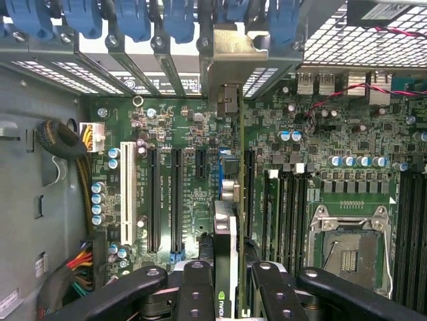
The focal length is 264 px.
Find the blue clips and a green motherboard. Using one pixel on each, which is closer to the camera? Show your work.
Blue clips: at (133, 17), depth ≈ 10.2 cm
Green motherboard: at (194, 133), depth ≈ 22.8 cm
Comparison: 10.2 < 22.8
Answer: blue clips
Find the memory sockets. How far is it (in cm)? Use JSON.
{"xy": [286, 201], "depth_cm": 23.2}
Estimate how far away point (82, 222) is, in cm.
22.6
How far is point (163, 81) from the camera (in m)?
0.172
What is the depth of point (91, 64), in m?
0.138
